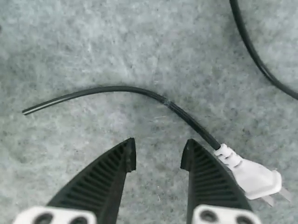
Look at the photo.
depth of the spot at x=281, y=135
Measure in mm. 141 mm
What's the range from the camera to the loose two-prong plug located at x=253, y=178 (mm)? 127 mm
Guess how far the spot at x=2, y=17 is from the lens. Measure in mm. 119 mm
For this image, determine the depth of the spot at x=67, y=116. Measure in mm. 130 mm
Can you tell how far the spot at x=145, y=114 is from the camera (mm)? 132 mm
